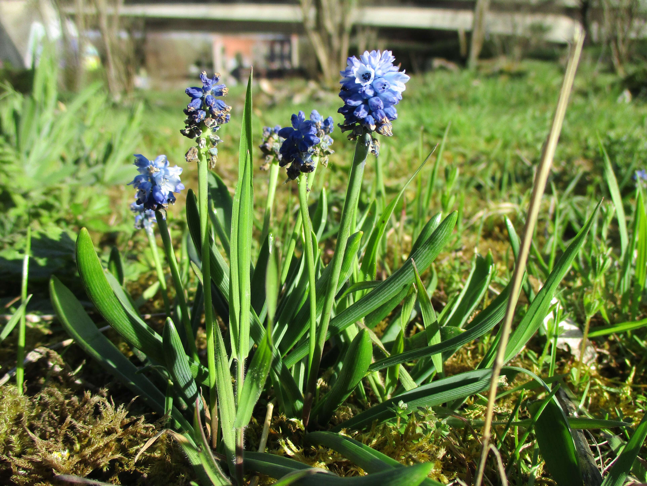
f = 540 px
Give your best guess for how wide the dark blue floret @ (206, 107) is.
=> 14 mm
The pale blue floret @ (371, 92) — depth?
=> 171 mm
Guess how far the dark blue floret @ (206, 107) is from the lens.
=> 181 mm
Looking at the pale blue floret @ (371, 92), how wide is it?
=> 20 mm
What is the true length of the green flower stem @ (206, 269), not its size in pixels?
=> 104 mm
